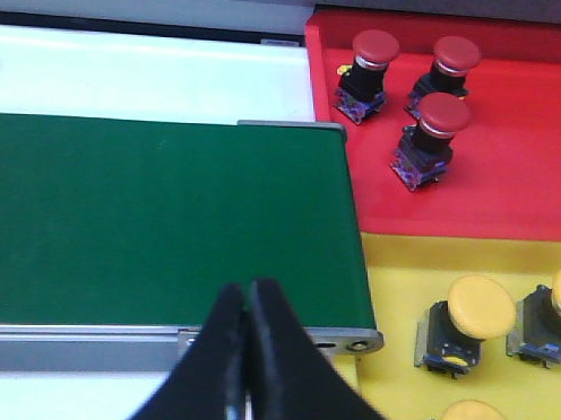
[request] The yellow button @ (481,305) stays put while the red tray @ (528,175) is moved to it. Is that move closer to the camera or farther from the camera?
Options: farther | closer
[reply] closer
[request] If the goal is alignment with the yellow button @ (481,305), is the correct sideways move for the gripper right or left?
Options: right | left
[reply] right
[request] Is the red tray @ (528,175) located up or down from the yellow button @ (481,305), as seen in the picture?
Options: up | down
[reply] up
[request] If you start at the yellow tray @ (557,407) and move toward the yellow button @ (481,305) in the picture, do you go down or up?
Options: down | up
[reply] up
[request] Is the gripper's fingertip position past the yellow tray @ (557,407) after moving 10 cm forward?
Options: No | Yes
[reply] No
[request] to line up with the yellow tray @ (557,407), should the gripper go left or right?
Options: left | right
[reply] right
